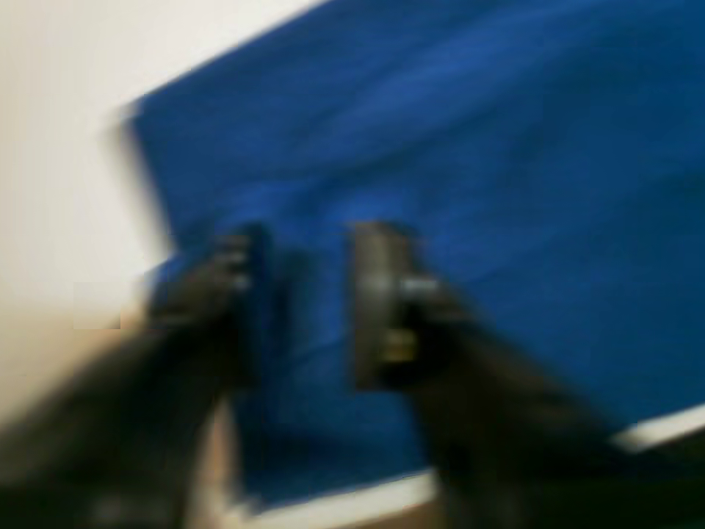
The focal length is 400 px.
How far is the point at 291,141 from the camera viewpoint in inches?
7.65

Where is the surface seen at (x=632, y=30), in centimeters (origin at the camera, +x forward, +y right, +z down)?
(16.5, 10.9, -9.1)

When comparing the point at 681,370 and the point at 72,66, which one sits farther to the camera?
the point at 72,66

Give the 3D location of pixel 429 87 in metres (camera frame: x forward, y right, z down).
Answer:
(0.181, 0.034, -0.079)

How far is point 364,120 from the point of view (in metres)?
0.19

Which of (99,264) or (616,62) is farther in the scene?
(99,264)

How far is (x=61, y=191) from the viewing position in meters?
0.22

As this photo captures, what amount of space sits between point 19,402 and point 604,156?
33.9cm

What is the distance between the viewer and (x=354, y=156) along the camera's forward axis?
18.9 cm

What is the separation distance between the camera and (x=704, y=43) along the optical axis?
16.1 centimetres

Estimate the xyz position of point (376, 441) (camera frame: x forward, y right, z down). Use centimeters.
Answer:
(19.0, 1.1, 8.4)

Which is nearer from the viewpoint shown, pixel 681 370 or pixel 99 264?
pixel 681 370

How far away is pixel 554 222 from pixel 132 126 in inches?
8.51

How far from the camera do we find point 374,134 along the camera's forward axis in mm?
187

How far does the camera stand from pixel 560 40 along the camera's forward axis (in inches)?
6.70

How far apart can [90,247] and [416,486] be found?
0.702 feet

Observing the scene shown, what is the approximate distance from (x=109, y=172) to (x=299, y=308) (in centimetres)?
13.5

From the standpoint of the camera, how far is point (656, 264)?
0.17 meters

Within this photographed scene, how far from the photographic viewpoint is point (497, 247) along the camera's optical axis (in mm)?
178

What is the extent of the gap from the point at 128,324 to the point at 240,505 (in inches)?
4.54
